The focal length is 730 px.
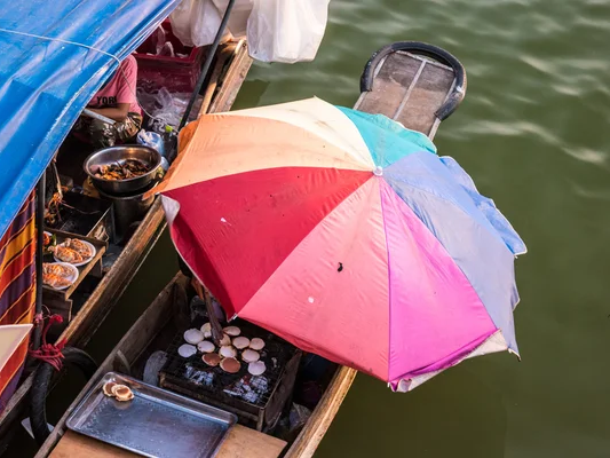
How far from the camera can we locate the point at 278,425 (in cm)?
447

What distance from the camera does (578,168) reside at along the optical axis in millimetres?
7040

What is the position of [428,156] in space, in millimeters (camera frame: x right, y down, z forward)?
(764, -449, 4489)

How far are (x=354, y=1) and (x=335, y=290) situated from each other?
220 inches

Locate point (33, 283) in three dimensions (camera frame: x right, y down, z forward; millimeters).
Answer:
(-1460, 293, 3918)

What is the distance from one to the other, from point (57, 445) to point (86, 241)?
1.44 metres

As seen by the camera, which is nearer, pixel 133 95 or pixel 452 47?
pixel 133 95

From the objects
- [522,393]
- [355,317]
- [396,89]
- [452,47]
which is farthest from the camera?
[452,47]

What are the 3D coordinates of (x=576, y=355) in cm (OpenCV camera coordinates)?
(211, 99, 566)

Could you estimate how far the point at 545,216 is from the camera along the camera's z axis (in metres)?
6.57

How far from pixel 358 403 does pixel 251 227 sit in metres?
1.94

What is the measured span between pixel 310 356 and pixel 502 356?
1.77 m

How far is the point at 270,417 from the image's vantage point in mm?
4317

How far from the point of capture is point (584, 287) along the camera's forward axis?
609cm

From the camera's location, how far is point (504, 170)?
22.8ft

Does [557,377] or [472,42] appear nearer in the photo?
[557,377]

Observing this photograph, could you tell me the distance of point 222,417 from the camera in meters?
4.05

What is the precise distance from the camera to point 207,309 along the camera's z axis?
4334 millimetres

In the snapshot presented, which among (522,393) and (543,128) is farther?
(543,128)

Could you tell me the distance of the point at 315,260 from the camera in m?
3.76

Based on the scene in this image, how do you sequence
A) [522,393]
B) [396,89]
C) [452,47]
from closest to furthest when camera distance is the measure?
[522,393] < [396,89] < [452,47]

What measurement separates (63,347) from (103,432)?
24.5 inches

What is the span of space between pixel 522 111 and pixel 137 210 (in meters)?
4.27
